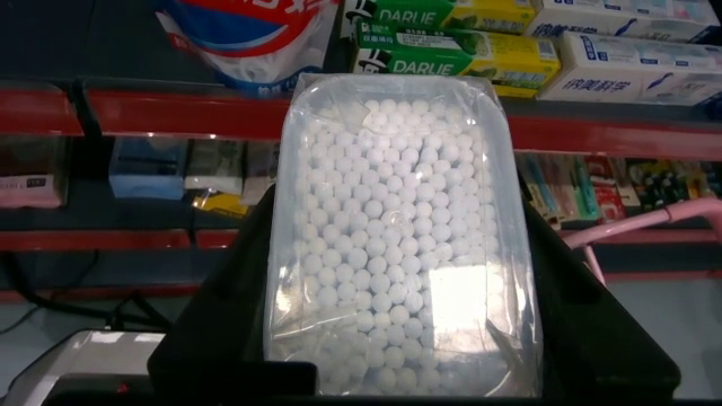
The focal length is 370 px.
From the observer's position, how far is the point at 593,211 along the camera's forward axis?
2.765 feet

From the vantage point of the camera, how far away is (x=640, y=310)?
1301mm

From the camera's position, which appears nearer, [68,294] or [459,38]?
[459,38]

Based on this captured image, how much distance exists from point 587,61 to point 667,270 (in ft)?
3.90

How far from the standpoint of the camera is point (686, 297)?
134.6 cm

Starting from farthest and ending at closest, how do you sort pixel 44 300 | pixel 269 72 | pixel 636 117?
pixel 44 300 → pixel 636 117 → pixel 269 72

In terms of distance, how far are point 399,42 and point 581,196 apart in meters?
0.73

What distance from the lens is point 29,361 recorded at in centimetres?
102.4

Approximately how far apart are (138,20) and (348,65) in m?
0.19

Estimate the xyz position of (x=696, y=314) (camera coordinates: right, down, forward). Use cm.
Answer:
(124.8, 39.0, 133.7)

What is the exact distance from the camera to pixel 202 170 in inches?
27.05

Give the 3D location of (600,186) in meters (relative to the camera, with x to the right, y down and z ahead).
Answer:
(0.591, -0.048, 0.880)

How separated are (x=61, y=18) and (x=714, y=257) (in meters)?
1.71

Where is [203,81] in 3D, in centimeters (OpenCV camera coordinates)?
(-12.8, -10.6, 31.4)

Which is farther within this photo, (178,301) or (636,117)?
(178,301)

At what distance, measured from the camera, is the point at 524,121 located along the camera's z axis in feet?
1.23

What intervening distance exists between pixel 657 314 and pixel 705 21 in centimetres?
128.5

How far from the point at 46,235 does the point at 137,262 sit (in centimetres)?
38.2

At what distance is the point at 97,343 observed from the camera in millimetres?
1018

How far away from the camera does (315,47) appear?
290 millimetres

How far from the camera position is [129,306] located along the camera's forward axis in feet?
3.61

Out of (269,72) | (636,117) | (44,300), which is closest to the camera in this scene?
(269,72)
